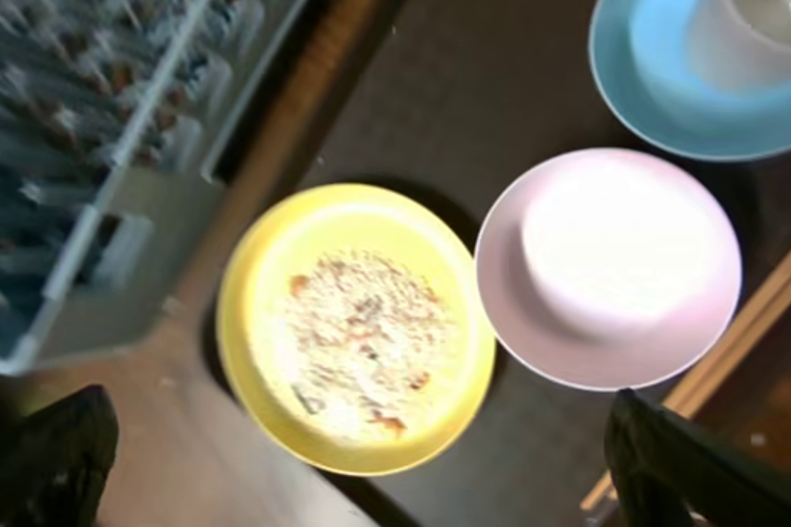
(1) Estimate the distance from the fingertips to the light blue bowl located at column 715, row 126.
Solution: Around 26.7 cm, I'd say.
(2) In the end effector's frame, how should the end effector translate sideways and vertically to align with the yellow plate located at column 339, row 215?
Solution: Move 1.1 cm to the left and 4.6 cm down.
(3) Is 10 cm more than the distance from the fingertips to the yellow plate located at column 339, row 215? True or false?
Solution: False
